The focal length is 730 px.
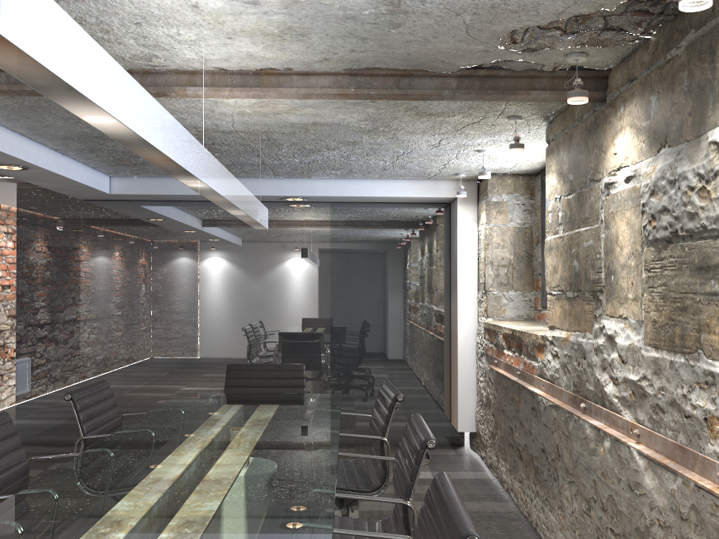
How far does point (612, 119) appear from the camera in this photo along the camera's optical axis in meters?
2.80

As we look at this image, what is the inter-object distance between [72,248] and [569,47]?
4.70m

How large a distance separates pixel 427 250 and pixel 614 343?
3.37 metres

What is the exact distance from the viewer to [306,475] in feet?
7.52

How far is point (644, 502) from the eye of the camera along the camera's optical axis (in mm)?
2496

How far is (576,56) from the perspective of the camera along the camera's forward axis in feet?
8.63

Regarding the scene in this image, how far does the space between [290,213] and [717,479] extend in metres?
4.55

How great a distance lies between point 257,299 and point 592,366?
11.7 ft

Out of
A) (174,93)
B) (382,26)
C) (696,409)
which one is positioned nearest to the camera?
(696,409)

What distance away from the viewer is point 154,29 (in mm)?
2421

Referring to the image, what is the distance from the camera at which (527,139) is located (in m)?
4.15

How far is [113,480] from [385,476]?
1325 mm

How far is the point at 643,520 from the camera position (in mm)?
2479

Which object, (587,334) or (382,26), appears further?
(587,334)

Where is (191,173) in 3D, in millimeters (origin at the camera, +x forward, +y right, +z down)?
(2119, -484, -277)

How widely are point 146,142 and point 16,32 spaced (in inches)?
26.2

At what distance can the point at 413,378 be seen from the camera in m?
6.04

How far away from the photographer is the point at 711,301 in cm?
202

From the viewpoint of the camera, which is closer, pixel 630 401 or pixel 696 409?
pixel 696 409

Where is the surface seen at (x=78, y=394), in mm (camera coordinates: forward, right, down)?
(3234, -1247, 552)

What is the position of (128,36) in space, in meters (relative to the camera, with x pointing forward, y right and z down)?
(2.49, -0.79, -0.79)

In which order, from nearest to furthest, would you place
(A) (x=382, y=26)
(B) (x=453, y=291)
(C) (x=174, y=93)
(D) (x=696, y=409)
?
(D) (x=696, y=409), (A) (x=382, y=26), (C) (x=174, y=93), (B) (x=453, y=291)
